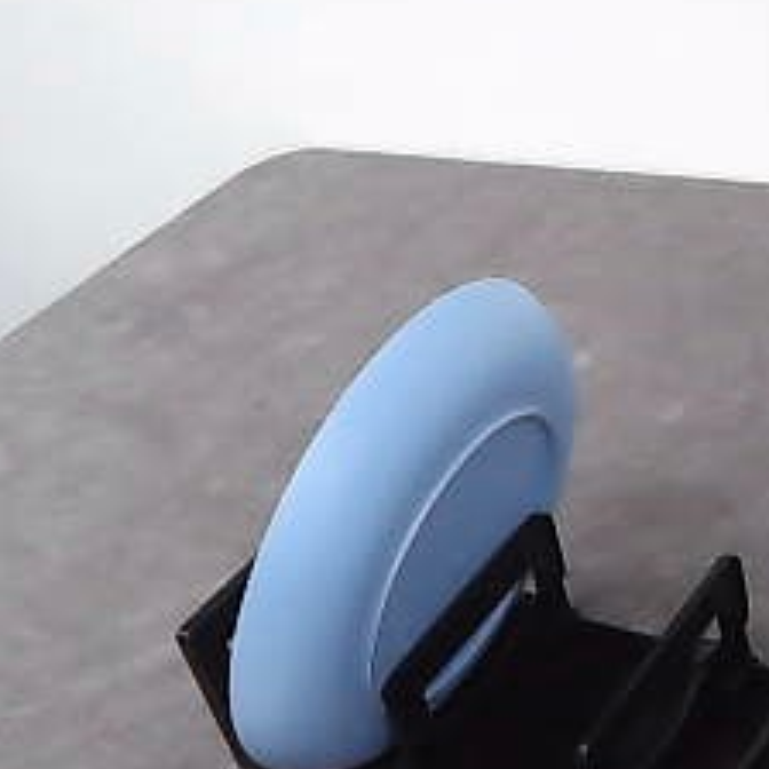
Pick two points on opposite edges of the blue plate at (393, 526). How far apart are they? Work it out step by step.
Physical size: about 19.0 cm
Edges: (238, 754), (547, 309)
Size in the image = sqrt((547 - 238)^2 + (754 - 309)^2) = 542 px
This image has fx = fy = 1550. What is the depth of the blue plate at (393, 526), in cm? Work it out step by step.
Distance from the camera = focal length * physical size / size in the image = 1550 * 19.0 / 542 = 54.3 cm
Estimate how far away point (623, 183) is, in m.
0.979
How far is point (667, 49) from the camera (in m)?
0.915
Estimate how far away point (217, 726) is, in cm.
67.0
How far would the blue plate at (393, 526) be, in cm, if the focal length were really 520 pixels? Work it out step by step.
Distance from the camera = focal length * physical size / size in the image = 520 * 19.0 / 542 = 18.2 cm
